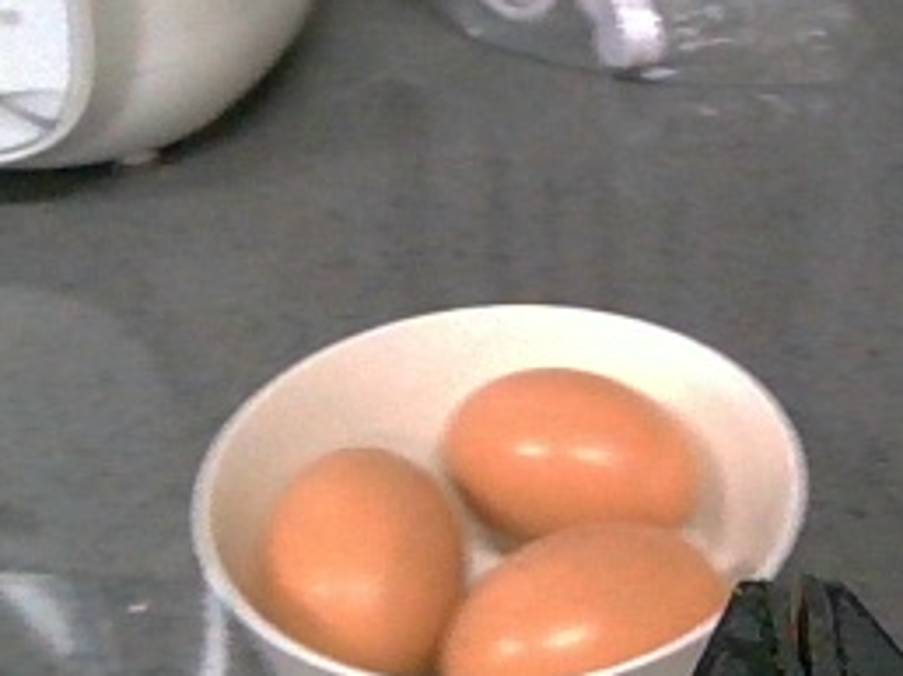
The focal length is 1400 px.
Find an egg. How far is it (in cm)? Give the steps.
Pixel: (589, 597)
Edges: (441, 646), (706, 558)
Size in the image = √((706 - 441)² + (646 - 558)²) = 279 px
Physical size ≈ 5.3 cm
Depth = focal length × physical size / size in the image = 1400 × 5.3 / 279 = 26.6 cm
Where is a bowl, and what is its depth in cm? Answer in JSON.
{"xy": [386, 387], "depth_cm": 31.6}
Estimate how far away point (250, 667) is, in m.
0.293
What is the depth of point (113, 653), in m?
0.297
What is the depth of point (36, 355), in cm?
39.4
